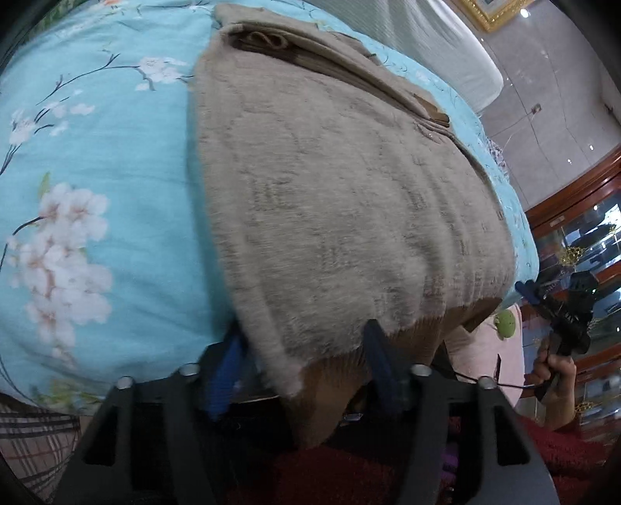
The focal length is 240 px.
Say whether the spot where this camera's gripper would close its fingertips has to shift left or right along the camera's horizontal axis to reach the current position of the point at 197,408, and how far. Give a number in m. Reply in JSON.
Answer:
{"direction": "left", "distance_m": 0.033}

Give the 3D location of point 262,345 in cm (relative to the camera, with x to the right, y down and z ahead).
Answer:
(-1.9, 3.6, 9.6)

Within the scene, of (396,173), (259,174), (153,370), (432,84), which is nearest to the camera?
(153,370)

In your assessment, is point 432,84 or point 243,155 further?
point 432,84

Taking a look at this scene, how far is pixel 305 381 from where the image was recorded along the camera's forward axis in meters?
0.11

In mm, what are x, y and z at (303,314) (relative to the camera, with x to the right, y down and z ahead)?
(-1, 25, 108)

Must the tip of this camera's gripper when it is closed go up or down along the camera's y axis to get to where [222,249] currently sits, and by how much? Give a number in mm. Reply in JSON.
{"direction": "up", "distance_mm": 39}

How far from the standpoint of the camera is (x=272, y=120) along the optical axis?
141mm

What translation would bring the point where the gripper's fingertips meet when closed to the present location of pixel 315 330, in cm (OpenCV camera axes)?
(0.4, -0.1, -2.2)

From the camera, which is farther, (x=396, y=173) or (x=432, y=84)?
(x=432, y=84)

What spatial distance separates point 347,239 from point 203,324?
85 mm

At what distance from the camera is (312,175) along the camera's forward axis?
5.31 inches

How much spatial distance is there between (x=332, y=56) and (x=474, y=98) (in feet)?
3.22

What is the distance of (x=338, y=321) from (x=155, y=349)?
0.09m

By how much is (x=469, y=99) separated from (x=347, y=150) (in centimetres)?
106.2

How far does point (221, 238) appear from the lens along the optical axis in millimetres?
99

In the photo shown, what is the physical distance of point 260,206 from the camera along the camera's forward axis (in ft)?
0.37

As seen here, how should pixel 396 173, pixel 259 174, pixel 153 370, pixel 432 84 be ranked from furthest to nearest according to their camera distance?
1. pixel 432 84
2. pixel 396 173
3. pixel 259 174
4. pixel 153 370

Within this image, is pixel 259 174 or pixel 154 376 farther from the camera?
pixel 259 174

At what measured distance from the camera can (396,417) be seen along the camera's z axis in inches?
2.38

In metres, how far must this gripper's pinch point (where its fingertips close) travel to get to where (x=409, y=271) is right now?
0.07

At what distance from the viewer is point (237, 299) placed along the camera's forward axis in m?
0.10

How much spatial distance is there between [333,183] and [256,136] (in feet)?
0.18

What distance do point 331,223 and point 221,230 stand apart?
5.7cm

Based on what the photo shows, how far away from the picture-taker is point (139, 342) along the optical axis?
84mm

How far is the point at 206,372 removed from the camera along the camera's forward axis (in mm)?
70

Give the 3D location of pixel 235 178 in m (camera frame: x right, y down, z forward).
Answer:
(-0.036, -0.041, 0.113)
